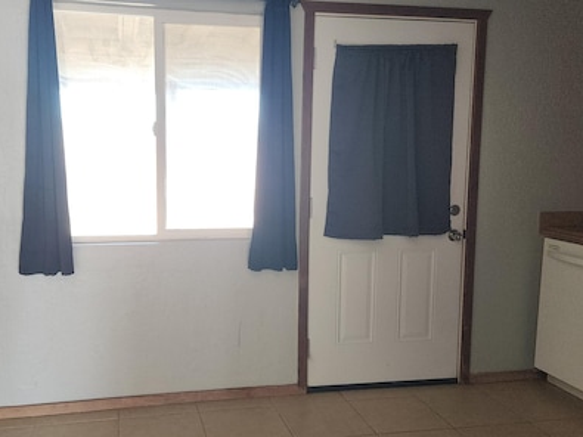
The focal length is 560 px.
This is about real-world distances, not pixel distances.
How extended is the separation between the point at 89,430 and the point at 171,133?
4.87 feet

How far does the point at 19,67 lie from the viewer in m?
2.52

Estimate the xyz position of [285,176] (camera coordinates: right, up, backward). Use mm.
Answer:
(-32, 213, -2856)

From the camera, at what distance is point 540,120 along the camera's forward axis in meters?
3.28

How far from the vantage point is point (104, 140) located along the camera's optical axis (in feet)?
8.79

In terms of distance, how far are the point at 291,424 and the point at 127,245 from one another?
1194mm

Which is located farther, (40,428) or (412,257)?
(412,257)

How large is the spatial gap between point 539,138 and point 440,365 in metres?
1.41

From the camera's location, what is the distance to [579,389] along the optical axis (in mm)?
3076

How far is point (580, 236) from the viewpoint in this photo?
302cm

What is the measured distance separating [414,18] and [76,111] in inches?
70.6

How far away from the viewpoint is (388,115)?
2.99 metres

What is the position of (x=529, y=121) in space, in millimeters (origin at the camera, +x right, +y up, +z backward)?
(1327, 542, -3257)

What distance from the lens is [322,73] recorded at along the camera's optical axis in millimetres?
2925

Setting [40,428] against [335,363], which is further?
[335,363]

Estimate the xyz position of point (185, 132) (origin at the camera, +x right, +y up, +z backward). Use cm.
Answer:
(-53, 43, -278)

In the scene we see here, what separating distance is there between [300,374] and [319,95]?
150cm

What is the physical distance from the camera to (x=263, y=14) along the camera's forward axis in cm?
278

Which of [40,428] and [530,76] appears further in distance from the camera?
[530,76]

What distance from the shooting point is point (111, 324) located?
2.79 meters

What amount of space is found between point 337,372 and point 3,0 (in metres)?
2.51
